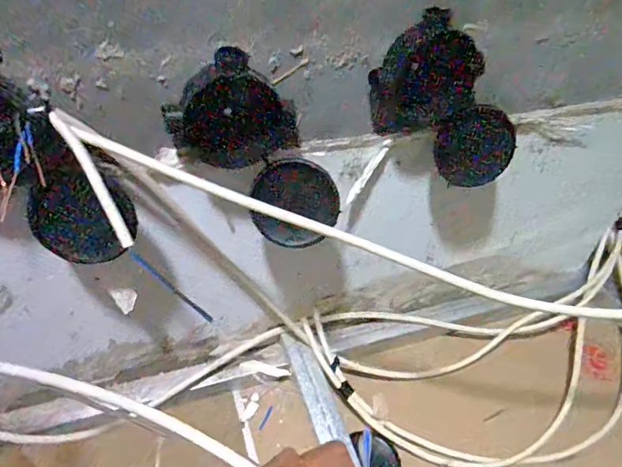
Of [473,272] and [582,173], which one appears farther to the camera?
[473,272]

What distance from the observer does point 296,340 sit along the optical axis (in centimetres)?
60.7

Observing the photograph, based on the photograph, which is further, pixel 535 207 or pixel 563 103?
pixel 535 207

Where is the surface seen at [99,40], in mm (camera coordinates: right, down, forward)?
(-154, -141, 333)

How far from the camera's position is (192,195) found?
43.8cm

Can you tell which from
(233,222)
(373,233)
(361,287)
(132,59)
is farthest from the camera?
(361,287)

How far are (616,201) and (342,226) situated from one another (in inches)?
18.01

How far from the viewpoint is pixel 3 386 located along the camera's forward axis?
536 millimetres

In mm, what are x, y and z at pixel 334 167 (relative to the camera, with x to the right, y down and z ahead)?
(25, -70, 485)

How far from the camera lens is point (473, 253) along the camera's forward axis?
67.3cm

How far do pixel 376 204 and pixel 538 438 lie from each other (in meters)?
0.38

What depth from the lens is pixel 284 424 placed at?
60.6cm

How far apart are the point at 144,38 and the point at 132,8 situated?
21 mm

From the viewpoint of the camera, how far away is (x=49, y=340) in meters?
0.50

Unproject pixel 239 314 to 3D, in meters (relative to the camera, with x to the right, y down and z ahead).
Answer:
(-0.093, 0.105, 0.594)

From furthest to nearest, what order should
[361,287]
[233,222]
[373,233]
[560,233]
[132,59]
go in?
1. [560,233]
2. [361,287]
3. [373,233]
4. [233,222]
5. [132,59]

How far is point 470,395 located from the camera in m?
0.65

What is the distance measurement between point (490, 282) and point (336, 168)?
39.9 centimetres

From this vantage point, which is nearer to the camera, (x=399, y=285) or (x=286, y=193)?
(x=286, y=193)

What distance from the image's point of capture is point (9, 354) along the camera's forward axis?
1.583 ft

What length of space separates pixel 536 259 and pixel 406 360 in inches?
10.83

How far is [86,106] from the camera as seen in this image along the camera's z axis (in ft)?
1.17

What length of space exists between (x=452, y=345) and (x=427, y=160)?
332 millimetres
